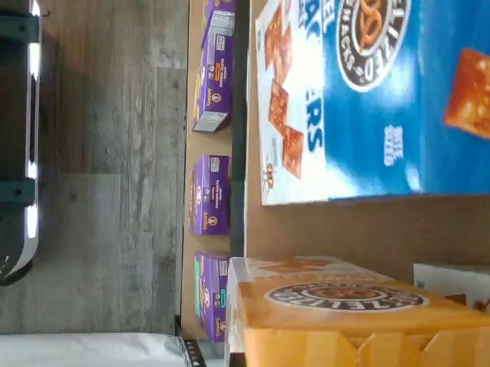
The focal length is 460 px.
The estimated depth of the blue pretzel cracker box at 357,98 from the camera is 19 cm.
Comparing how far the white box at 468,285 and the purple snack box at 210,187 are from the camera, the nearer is the white box.
